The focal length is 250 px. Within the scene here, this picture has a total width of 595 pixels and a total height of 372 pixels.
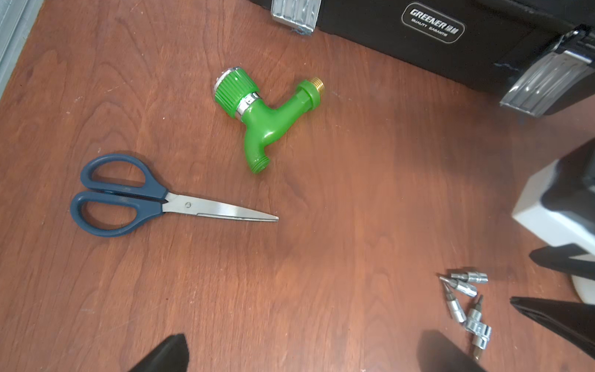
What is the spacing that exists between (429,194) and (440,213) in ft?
0.070

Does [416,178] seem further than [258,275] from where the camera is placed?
Yes

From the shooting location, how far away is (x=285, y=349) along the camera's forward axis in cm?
20.1

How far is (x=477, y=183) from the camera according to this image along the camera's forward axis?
264 mm

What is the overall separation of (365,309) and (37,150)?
317 millimetres

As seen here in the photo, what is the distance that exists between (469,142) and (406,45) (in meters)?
0.123

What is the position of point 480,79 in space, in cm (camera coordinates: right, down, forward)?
(20.6, -11.1, 27.9)

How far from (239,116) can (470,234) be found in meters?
0.254

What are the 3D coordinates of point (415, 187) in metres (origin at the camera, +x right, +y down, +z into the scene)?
(0.124, 0.003, 0.255)

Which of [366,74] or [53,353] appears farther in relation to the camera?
[366,74]

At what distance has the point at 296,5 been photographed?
0.814 feet

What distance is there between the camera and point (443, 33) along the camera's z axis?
24.7 cm

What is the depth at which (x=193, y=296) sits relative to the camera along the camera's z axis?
8.08 inches

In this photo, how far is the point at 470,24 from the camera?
0.231 meters

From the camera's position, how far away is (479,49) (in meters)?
0.249

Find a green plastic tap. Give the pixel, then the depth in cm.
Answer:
[263, 114], 23.0 cm

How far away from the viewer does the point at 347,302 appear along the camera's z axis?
21.7cm

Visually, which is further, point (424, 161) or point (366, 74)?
point (366, 74)
